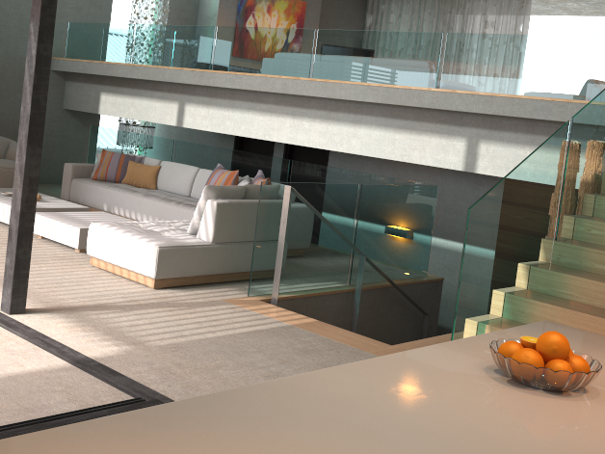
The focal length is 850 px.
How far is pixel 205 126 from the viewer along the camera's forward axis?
1085 centimetres

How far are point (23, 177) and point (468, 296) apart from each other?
10.0 ft

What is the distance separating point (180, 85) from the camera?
11.2 metres

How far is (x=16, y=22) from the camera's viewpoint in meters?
12.1

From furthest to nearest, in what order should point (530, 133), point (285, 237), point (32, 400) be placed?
1. point (530, 133)
2. point (285, 237)
3. point (32, 400)

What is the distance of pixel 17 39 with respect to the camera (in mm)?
12203

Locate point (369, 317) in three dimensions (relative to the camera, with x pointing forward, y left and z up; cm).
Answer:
(842, -64, -87)

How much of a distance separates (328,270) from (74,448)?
633 cm

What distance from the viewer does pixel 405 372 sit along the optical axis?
8.24 feet

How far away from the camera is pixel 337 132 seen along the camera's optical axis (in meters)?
9.43

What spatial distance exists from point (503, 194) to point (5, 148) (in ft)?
25.5

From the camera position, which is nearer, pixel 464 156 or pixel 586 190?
pixel 586 190

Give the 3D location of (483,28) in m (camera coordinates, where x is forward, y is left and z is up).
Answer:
(16.27, -3.46, 3.81)

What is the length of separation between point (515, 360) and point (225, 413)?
92 centimetres

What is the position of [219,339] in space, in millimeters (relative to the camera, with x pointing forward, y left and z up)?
(5849, 568, -761)

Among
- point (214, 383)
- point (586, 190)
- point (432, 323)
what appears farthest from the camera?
point (432, 323)

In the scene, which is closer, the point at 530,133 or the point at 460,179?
the point at 530,133

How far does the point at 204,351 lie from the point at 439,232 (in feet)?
18.3

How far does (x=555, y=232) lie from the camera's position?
6956 mm

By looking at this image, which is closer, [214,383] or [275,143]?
[214,383]

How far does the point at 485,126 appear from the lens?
8.25 m

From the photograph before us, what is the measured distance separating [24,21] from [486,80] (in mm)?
7347

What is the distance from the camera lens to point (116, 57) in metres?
12.0
